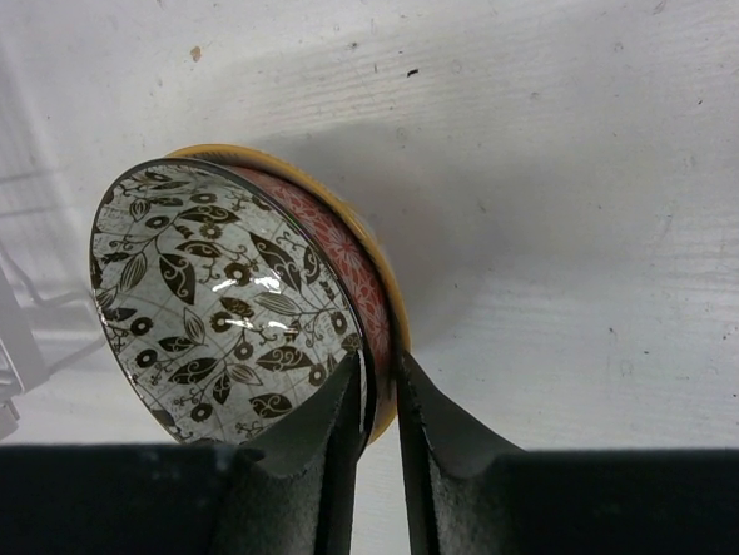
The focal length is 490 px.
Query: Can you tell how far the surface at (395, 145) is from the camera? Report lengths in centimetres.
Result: 18.3 cm
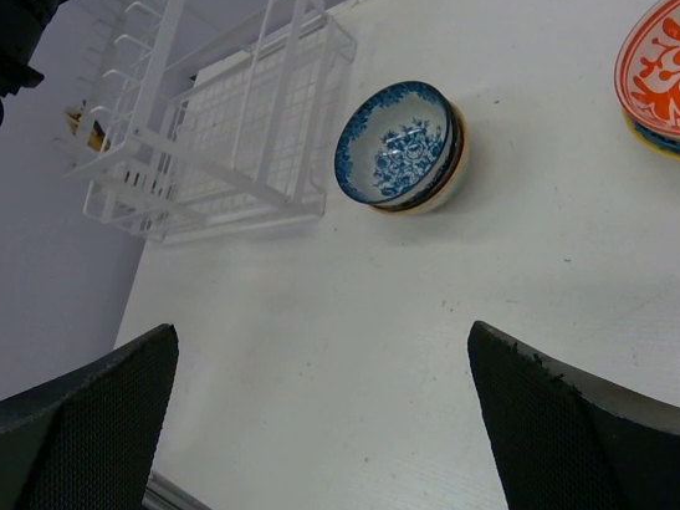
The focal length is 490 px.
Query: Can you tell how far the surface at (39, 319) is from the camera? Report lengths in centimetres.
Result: 79.3 cm
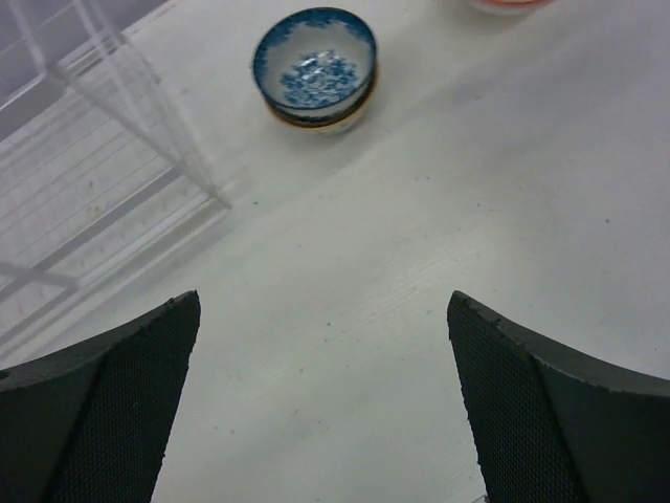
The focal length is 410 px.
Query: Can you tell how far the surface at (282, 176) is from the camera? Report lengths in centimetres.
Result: 45.0 cm
